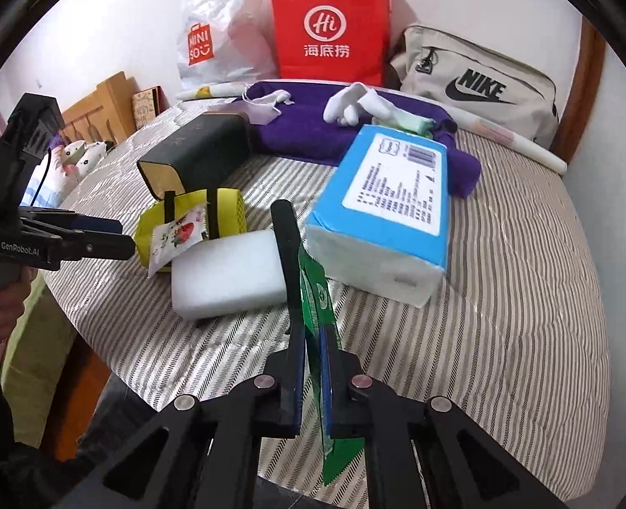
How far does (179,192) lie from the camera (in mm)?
230

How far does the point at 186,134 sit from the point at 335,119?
7.62 inches

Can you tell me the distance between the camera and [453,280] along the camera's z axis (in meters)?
0.191

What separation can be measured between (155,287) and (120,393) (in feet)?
0.685

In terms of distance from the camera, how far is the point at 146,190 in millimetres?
283

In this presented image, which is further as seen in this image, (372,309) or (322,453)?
(372,309)

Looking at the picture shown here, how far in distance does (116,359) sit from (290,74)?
59.8 cm

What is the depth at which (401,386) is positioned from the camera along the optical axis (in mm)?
147

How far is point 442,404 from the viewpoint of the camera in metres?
0.062

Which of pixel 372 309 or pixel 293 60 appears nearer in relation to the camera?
pixel 372 309

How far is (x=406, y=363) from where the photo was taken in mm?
156

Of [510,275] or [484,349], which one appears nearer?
[484,349]

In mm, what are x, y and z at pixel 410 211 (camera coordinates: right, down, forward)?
(62, -28, 154)

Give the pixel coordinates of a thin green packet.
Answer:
(314, 315)

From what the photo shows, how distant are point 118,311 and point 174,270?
9.3 cm

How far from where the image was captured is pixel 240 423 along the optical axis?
2.21 inches

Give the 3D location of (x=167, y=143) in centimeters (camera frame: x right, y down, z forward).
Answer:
(-16.0, -12.4, 22.9)

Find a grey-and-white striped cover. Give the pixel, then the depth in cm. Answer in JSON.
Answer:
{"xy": [494, 273], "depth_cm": 19.3}

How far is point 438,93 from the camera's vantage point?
0.362 m
